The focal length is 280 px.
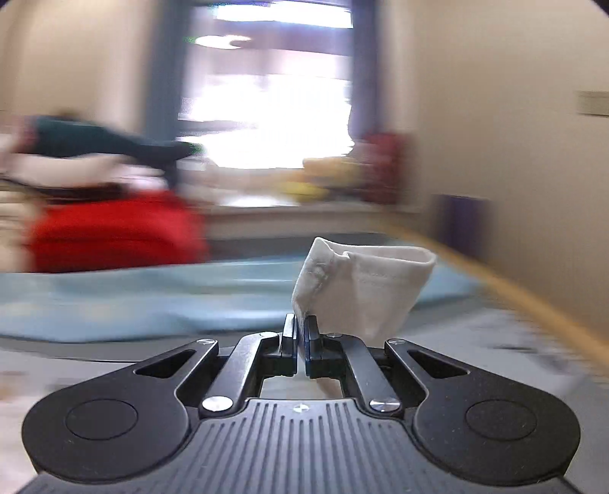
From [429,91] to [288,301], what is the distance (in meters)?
1.244

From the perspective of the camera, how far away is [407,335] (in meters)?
0.540

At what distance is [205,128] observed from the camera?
1.859 metres

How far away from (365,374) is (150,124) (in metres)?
1.966

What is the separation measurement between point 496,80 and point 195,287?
1355 mm

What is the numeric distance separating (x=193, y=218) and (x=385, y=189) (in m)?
0.897

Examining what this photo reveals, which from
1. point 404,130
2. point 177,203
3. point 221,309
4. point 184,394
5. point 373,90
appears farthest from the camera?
point 373,90

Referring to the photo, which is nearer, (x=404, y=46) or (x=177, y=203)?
(x=177, y=203)

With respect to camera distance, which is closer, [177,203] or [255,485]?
[255,485]

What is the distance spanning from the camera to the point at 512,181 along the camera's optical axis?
892mm

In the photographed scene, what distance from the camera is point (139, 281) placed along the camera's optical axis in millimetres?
659

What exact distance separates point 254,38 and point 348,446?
7.731 ft

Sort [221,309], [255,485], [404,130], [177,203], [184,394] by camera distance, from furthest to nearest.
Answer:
[404,130]
[177,203]
[221,309]
[184,394]
[255,485]

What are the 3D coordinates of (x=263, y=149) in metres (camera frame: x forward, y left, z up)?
(1.974, 0.281, 0.787)

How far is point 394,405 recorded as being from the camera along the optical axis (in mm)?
57

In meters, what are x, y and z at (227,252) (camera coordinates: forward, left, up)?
(1.086, 0.290, 0.019)

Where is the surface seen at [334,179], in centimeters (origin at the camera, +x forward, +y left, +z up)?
(132.3, -15.6, 37.2)

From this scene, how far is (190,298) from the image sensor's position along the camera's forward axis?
0.631m

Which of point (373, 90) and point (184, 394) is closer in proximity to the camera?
point (184, 394)

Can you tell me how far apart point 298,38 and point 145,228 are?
1.882 meters

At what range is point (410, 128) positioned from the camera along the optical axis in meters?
1.261

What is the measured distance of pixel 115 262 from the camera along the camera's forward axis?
658mm

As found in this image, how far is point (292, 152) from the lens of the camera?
6.555 ft
